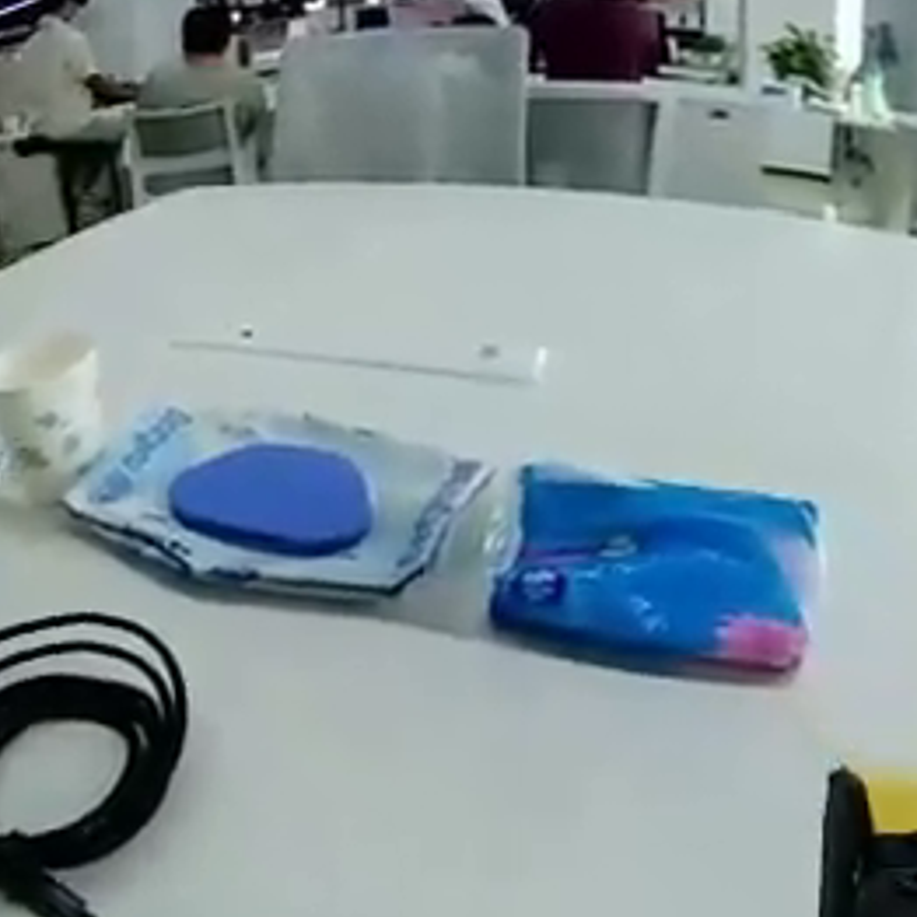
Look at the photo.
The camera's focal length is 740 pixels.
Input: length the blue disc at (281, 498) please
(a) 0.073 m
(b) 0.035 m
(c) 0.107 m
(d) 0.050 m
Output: (c)
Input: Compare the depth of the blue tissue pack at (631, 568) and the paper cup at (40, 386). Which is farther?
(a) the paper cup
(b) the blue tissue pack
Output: (a)
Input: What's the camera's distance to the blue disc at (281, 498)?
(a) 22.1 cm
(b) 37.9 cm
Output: (b)
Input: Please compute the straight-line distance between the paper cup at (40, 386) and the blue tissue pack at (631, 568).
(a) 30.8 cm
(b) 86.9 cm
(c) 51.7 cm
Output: (a)
